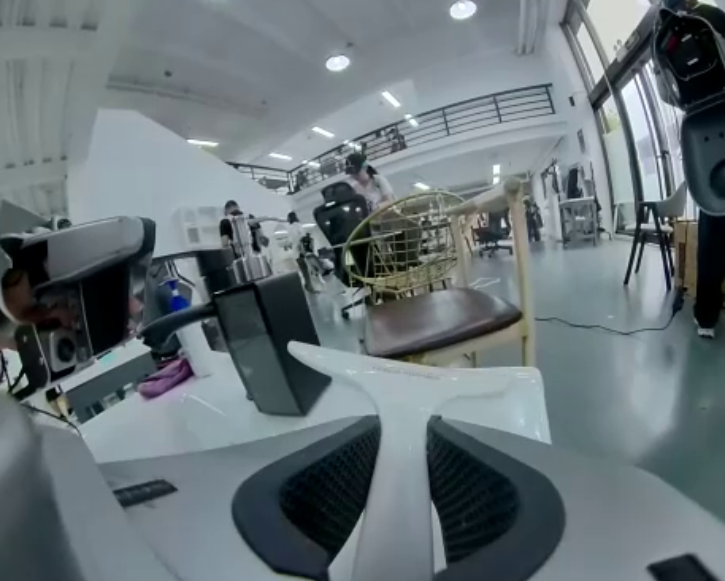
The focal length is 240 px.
Q: Is it more than 10 m from the camera to the spot at pixel [330, 134]?
A: No.
Q: What distance separates the spot at pixel [521, 311] from the camera?
A: Roughly 0.42 m.
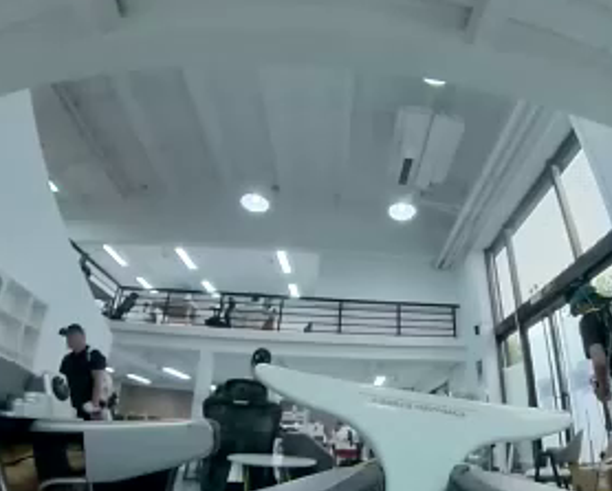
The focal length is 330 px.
Q: Is it more than 5 m from the camera to the spot at pixel [216, 265]?
A: Yes.
Q: What distance separates the spot at pixel [113, 329] from the camera?
A: Roughly 7.04 m.
